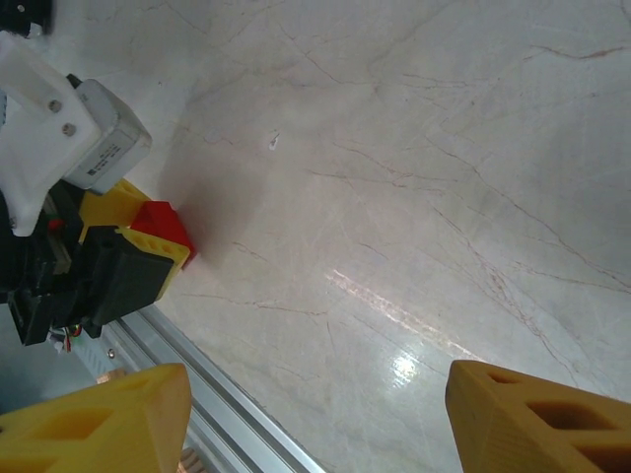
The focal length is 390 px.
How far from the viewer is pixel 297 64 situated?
221 mm

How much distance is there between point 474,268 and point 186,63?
24.5 cm

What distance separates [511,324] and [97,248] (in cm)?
20.1

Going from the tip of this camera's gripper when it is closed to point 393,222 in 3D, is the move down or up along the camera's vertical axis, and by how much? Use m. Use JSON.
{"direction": "up", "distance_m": 0.043}

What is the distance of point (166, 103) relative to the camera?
0.30 meters

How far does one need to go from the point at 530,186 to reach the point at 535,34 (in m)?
0.06

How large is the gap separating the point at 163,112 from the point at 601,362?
313 millimetres

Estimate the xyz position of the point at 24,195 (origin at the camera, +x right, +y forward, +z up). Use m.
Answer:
(-0.133, 0.178, 0.020)

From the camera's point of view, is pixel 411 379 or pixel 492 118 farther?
pixel 411 379

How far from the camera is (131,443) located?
66mm

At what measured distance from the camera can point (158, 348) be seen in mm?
328

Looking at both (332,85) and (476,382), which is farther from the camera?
(332,85)

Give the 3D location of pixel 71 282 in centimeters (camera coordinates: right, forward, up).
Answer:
(-12.5, 20.1, -2.3)

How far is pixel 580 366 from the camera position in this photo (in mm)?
146

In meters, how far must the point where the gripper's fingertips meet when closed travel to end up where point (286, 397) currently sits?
0.16

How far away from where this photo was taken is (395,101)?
0.19m

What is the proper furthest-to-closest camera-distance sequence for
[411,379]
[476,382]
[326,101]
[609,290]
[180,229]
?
[180,229]
[326,101]
[411,379]
[609,290]
[476,382]

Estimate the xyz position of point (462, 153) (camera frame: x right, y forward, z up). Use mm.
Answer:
(66, 168, 37)

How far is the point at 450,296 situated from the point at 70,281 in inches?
7.50

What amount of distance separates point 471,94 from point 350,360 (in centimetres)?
14.4

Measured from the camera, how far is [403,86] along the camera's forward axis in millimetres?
183

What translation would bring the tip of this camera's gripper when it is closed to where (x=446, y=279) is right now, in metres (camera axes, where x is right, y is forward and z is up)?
(0.060, 0.083, 0.016)

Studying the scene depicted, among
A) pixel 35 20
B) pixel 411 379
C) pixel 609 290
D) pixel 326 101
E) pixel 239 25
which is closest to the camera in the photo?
pixel 609 290

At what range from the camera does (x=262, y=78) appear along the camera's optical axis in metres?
0.24

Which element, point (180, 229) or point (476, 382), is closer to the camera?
point (476, 382)

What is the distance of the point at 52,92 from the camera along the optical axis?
6.84 inches

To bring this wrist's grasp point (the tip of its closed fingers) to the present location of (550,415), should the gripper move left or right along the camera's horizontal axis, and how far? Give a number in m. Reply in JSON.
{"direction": "right", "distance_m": 0.043}
